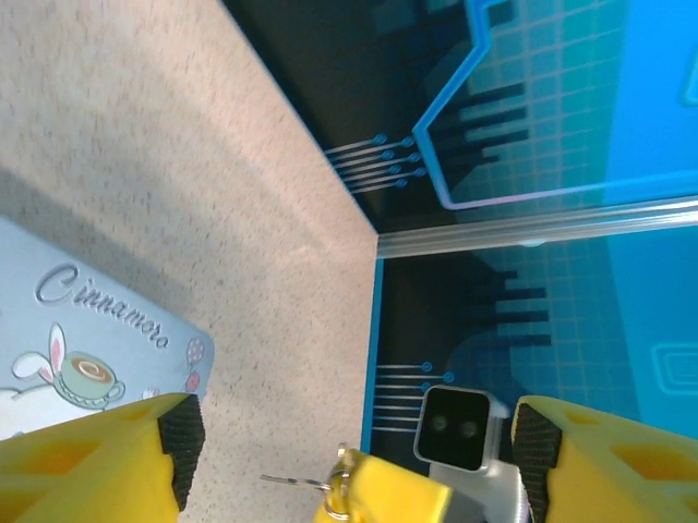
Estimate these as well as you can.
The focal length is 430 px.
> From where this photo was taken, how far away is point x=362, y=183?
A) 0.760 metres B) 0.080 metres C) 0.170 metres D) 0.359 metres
A)
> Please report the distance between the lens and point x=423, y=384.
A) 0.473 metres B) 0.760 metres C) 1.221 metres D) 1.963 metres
B)
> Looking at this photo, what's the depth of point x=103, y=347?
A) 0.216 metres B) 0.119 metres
A)
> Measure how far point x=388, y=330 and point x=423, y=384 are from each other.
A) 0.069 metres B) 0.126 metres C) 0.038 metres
B)
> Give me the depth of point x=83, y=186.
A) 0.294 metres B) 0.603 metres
A)
